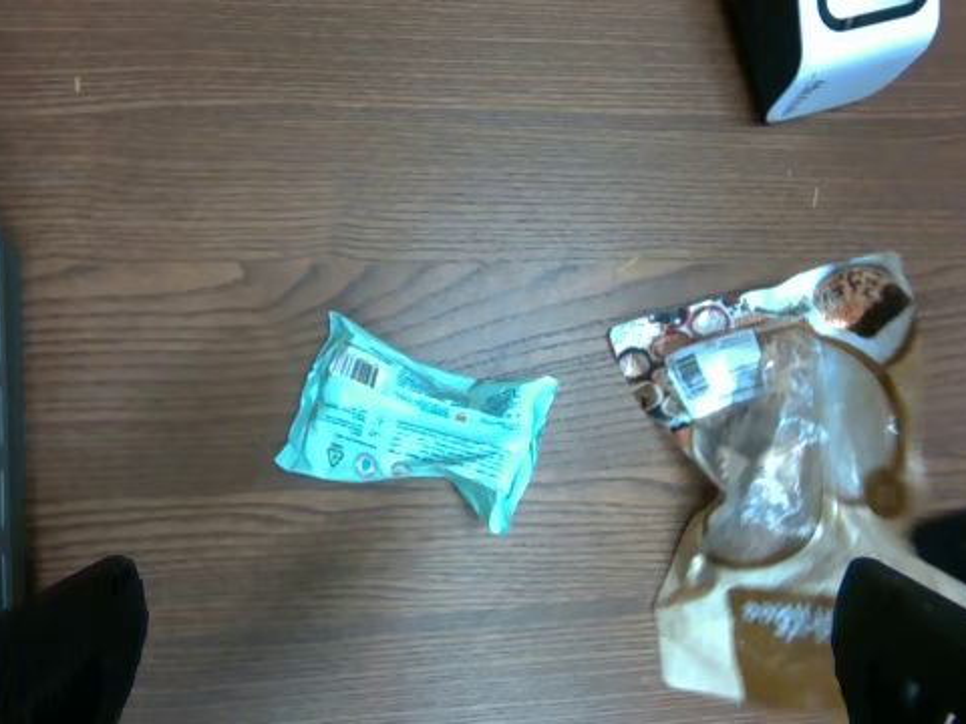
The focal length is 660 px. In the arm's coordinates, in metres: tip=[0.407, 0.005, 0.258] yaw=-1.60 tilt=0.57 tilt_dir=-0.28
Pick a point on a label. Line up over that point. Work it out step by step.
Label: at (715, 365)
Going straight down, the gripper lands at: (401, 476)
Offset right in the picture ≈ 0.185 m
Offset up in the picture ≈ 0.063 m
Picture right, in the arm's axes = (cos(yaw), sin(yaw)) = (cos(-1.60), sin(-1.60)) = (-0.029, -1.000)
Picture up, in the arm's axes = (-sin(yaw), cos(yaw)) = (1.000, -0.029)
Move = offset right × picture right + offset up × picture up = 0.185 × (-0.029, -1.000) + 0.063 × (1.000, -0.029) = (0.058, -0.187) m
New position = tip + move = (0.407, 0.005) + (0.058, -0.187) = (0.465, -0.182) m
Distance to move = √(0.058² + (-0.187)²) = 0.196 m
Lined up before moving (within 0.02 m)? 0.196 ≥ 0.02, so no
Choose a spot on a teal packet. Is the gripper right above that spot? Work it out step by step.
Teal packet: at (399, 421)
Going straight down, the gripper lands at: (401, 476)
Offset right in the picture ≈ -0.002 m
Offset up in the picture ≈ 0.027 m
Picture right, in the arm's axes = (cos(yaw), sin(yaw)) = (cos(-1.60), sin(-1.60)) = (-0.029, -1.000)
Picture up, in the arm's axes = (-sin(yaw), cos(yaw)) = (1.000, -0.029)
Move = offset right × picture right + offset up × picture up = -0.002 × (-0.029, -1.000) + 0.027 × (1.000, -0.029) = (0.027, 0.001) m
New position = tip + move = (0.407, 0.005) + (0.027, 0.001) = (0.434, 0.006) m
Distance to move = √(0.027² + 0.001²) = 0.027 m
Lined up (within 0.02 m)? 0.027 ≥ 0.02, so no
